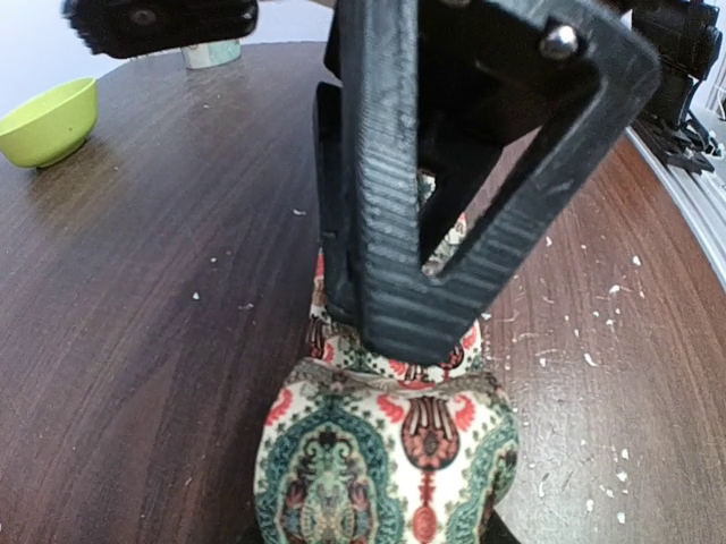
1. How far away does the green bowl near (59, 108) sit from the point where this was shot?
It's roughly 206 mm from the lens.
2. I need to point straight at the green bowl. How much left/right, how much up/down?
247 mm to the left and 126 mm up to line up with the green bowl.
